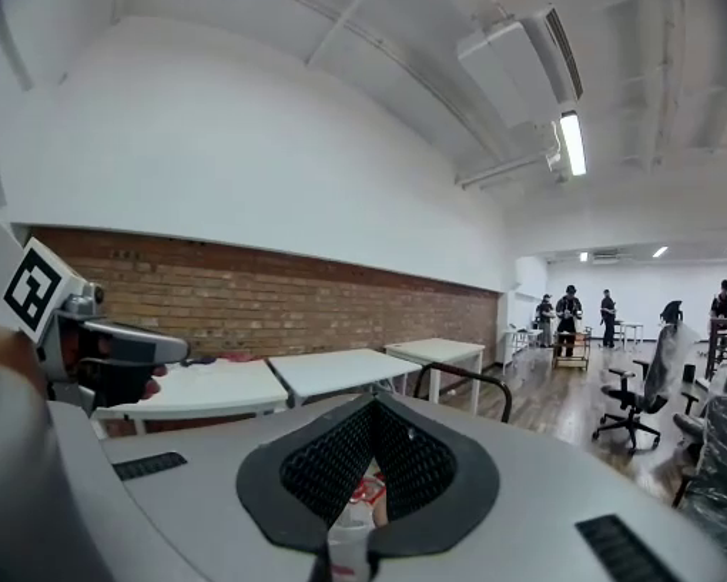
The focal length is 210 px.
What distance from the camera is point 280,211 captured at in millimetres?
1232

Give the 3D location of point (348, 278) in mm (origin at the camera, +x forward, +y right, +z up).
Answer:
(1676, -117, 95)

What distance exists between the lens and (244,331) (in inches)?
48.17

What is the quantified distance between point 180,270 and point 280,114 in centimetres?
119.4

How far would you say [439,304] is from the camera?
94.22 inches

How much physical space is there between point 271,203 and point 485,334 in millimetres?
3482

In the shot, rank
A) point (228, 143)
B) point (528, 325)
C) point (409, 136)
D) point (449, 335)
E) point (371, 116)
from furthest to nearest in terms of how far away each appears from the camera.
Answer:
point (528, 325) → point (449, 335) → point (409, 136) → point (371, 116) → point (228, 143)

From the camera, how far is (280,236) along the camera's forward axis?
123.5cm

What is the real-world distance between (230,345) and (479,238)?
3.143 meters

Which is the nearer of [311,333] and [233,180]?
[233,180]

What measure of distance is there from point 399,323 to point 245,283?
1360 mm

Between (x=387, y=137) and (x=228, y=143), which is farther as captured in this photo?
(x=387, y=137)

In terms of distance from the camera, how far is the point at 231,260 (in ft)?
3.890

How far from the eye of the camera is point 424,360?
4.947 ft

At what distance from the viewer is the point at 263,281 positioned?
4.264 ft

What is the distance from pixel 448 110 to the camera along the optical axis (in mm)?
1685

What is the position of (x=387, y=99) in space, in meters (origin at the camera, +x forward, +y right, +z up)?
(1.685, 0.207, 1.889)
